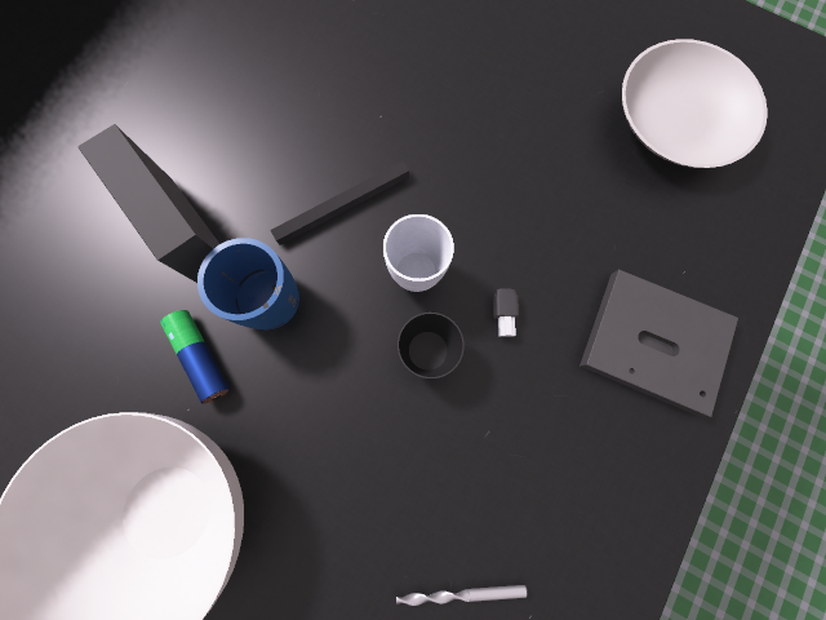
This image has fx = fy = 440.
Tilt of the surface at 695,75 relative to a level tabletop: 32 deg
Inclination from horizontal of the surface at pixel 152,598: 40 deg
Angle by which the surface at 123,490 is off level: 31 deg
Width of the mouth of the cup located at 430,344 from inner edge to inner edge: 4.5 cm
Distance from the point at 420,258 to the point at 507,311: 8.2 cm
